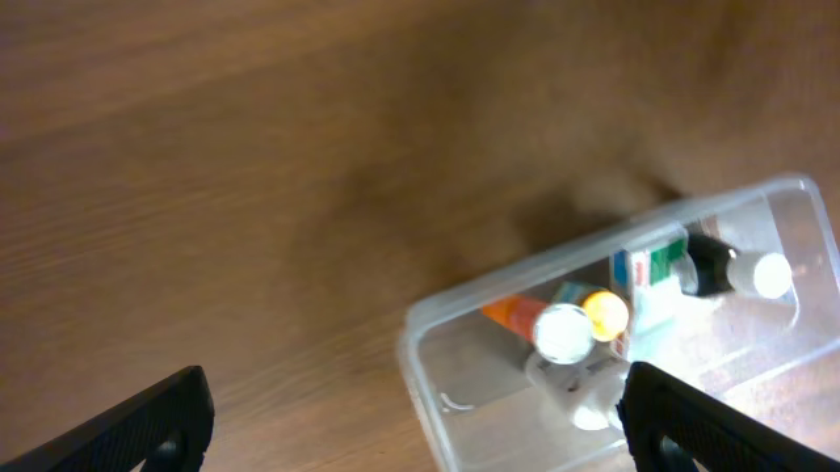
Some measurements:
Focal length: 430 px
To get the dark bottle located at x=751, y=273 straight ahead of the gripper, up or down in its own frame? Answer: down
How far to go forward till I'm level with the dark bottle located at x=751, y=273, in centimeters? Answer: ~17.3 centimeters
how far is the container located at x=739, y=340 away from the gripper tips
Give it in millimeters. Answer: ~448 millimeters
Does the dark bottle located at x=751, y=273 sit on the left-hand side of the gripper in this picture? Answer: no
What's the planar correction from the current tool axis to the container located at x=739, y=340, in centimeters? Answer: right 31.0 centimeters, down 19.9 centimeters
